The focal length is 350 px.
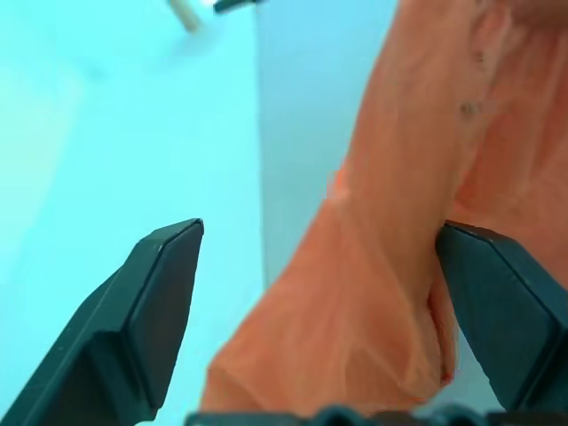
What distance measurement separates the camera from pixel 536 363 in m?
0.066

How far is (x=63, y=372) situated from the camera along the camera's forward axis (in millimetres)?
56

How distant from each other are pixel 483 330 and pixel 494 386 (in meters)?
0.012

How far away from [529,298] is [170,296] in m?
0.075

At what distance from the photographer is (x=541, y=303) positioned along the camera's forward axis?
0.065 metres

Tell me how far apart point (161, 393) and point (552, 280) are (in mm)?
85

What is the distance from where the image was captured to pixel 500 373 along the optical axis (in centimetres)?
7.5

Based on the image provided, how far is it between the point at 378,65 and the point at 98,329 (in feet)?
0.298

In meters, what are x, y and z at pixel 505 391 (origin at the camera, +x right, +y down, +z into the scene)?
(0.047, 0.039, 0.073)

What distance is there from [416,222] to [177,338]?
69 millimetres

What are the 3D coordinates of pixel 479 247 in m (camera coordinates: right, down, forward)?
(0.047, 0.009, 0.083)

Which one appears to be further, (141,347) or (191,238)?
(191,238)

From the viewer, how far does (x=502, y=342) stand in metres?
0.074

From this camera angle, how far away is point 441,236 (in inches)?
3.86

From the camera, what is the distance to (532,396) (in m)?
0.067

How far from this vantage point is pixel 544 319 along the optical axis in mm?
64

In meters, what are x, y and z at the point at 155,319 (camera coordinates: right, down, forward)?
(-0.026, 0.022, 0.070)

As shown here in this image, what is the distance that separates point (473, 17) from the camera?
9.7 cm

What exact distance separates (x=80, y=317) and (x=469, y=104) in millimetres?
102

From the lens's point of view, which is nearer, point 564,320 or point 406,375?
point 564,320

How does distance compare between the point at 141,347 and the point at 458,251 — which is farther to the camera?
the point at 458,251
